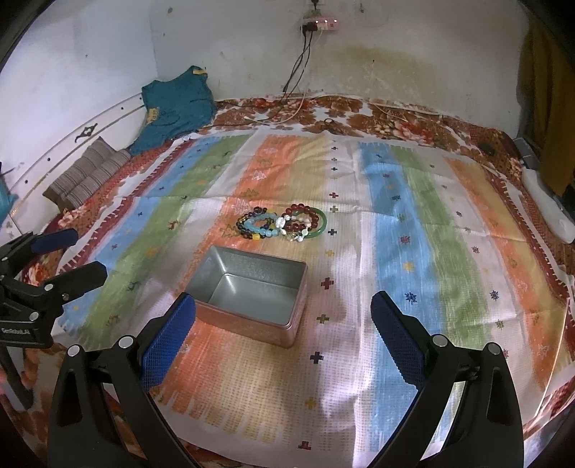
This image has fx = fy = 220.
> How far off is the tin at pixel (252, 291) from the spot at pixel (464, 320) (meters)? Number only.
0.342
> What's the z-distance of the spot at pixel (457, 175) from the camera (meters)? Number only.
0.537
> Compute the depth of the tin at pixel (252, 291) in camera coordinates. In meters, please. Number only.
0.316
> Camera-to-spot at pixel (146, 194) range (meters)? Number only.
0.526
